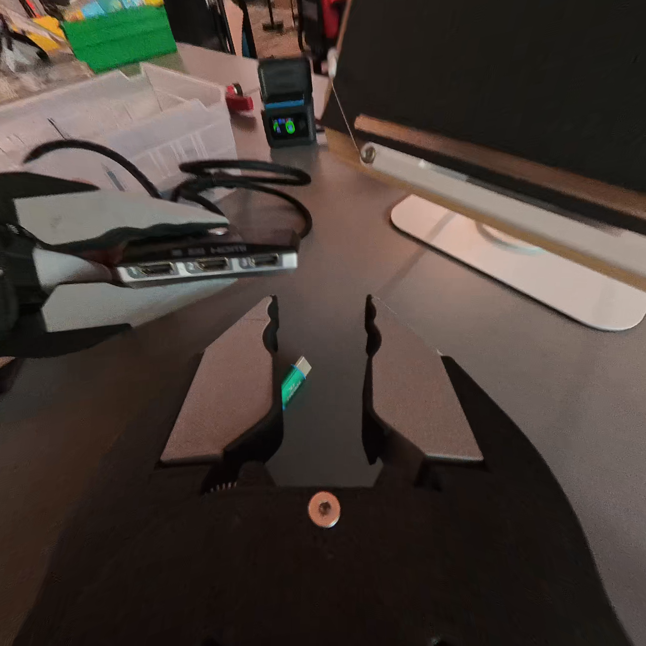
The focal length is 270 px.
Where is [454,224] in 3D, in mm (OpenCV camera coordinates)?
(136, -102, 281)

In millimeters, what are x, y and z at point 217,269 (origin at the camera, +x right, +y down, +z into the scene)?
(-55, -28, 141)

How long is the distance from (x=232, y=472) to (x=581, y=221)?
188mm

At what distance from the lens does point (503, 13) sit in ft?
0.458

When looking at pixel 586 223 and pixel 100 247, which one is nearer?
pixel 586 223

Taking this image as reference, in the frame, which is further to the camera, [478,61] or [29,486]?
[29,486]

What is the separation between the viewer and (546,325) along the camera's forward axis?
0.689 ft

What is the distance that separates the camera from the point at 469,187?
0.526ft

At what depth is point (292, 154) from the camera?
0.406m

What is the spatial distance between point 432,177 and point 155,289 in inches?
7.09

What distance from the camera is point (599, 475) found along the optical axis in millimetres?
154

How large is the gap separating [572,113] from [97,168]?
35.1cm

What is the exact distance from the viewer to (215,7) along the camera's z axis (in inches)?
61.25

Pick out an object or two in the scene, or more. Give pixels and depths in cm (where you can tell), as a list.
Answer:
- green hdmi plug (295, 384): 18.7 cm
- clear plastic box (122, 115)
- lit screen (289, 126): 39.7 cm

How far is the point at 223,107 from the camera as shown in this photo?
0.954 ft

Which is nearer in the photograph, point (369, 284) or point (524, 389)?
point (524, 389)

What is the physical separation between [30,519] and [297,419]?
0.170m

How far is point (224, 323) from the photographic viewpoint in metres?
0.238
